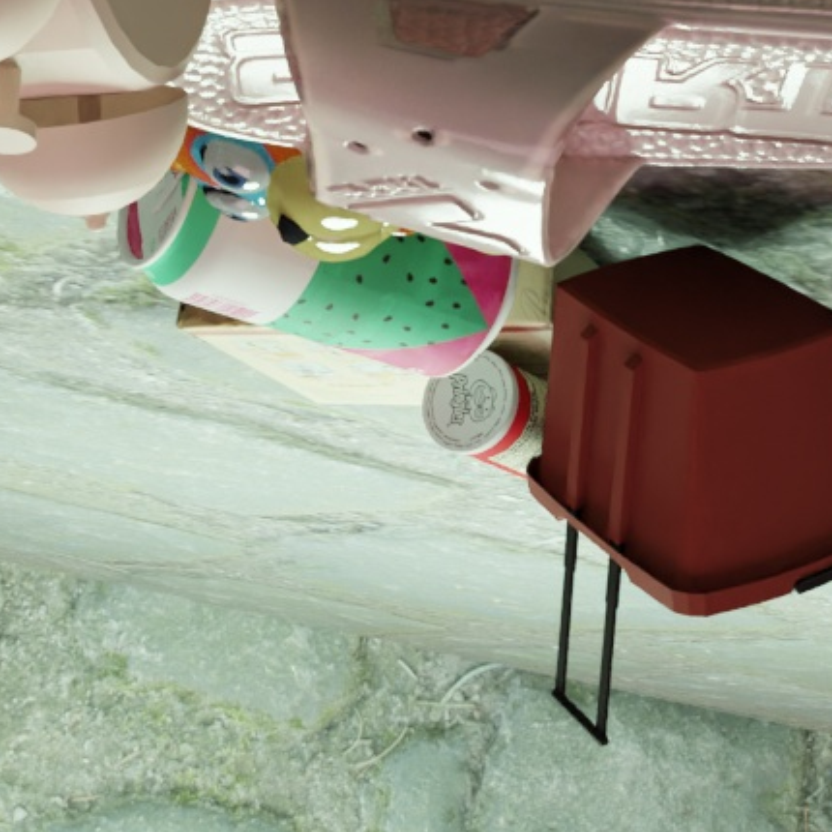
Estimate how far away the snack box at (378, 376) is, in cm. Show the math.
Endpoints: (176, 326), (594, 268)
True size ~ 22.3 cm
Size in the image = sqrt((594 - 176)**2 + (326 - 268)**2) = 422 px
Focal length ~ 1780 px
Distance from the camera = focal length * true size / size in the image = 1780 * 22.3 / 422 = 94.1 cm
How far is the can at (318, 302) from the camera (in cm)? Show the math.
Endpoints: (120, 224), (505, 325)
True size ~ 17.5 cm
Size in the image = sqrt((505 - 120)**2 + (325 - 224)**2) = 398 px
Distance from the camera = focal length * true size / size in the image = 1780 * 17.5 / 398 = 78.3 cm
